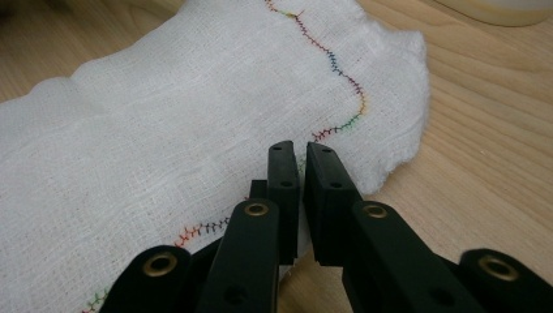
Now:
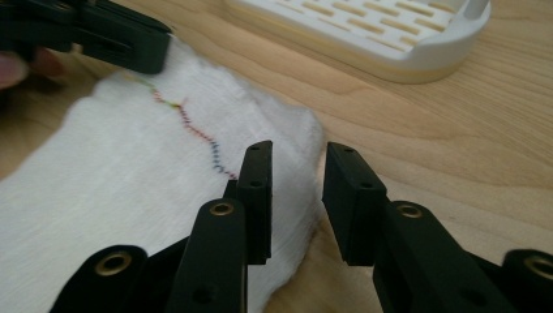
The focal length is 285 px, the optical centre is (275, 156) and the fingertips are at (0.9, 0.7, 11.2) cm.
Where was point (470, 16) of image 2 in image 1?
out of view
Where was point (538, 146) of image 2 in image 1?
out of view
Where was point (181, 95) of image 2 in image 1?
[297, 8]
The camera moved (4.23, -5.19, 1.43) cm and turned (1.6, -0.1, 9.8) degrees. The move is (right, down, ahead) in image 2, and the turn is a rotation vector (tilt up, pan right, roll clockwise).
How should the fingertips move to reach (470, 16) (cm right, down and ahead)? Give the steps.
In image 1: out of view, so can't triangulate
Depth by eye: about 13.0 cm
Right of the camera: about 9.0 cm
Down from the camera: about -6.5 cm
Offset = (right, down, depth) - fingertips = (9.0, -6.5, 13.0) - (0.9, 0.7, 11.2) = (8.1, -7.2, 1.8) cm
Between the fingers? no
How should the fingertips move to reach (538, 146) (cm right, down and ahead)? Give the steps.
In image 1: out of view, so can't triangulate
Depth by eye: about 12.4 cm
Right of the camera = (x - centre x) * depth / focal length = (538 - 275) * 12.4 / 285 = 11.4 cm
Down from the camera = (y - centre y) * depth / focal length = (146 - 156) * 12.4 / 285 = -0.4 cm
Offset = (right, down, depth) - fingertips = (11.4, -0.4, 12.4) - (0.9, 0.7, 11.2) = (10.5, -1.1, 1.2) cm
Between the fingers? no
